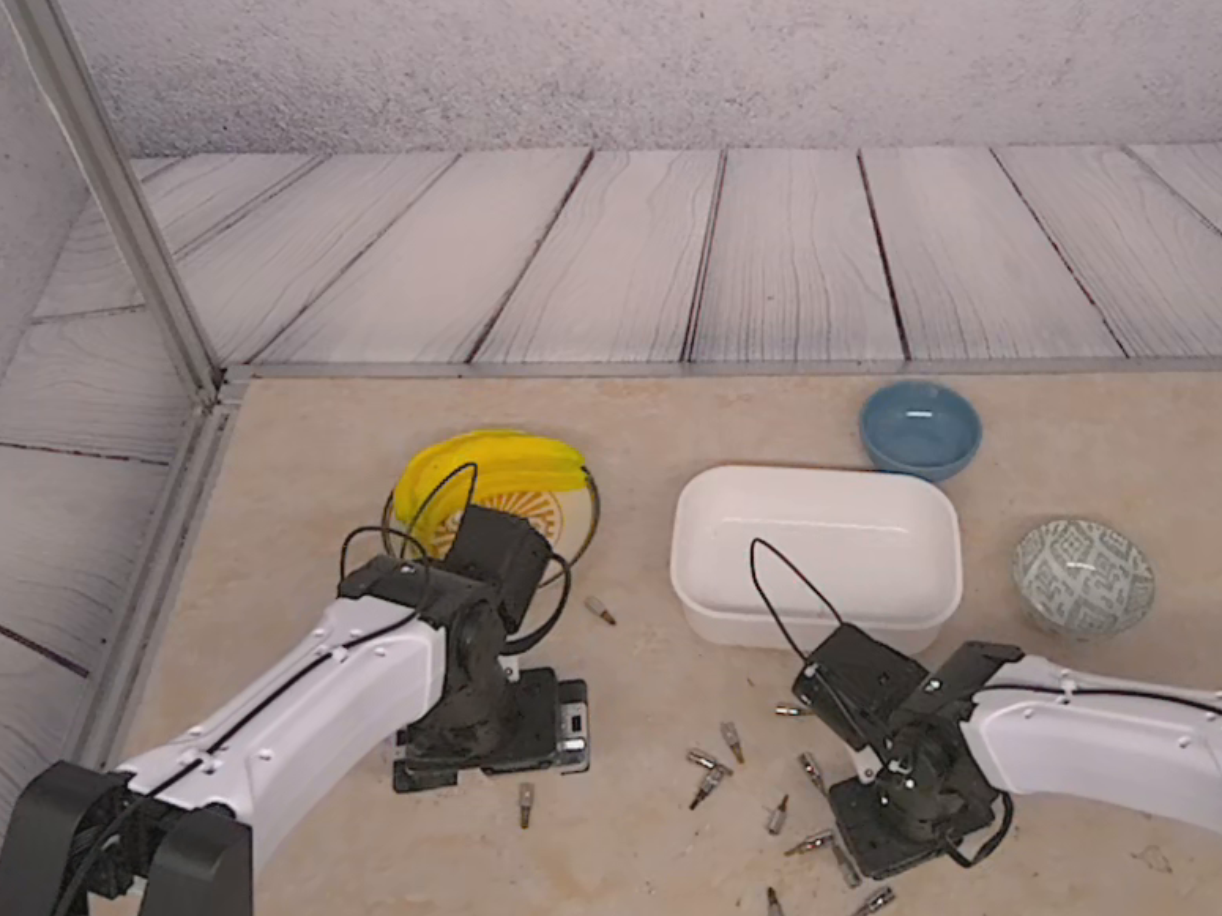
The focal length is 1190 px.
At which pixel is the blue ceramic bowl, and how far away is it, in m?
(931, 429), 1.151 m
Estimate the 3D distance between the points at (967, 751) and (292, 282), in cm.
84.5
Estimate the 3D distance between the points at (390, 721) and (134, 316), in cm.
72.5
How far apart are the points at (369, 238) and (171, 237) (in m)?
0.19
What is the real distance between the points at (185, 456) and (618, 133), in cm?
56.2
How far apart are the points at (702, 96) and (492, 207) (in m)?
0.23
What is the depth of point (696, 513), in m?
1.05
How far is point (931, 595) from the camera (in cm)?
104.7
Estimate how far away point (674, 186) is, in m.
1.11
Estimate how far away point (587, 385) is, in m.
1.23
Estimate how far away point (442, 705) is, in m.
0.64
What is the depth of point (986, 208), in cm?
113.0
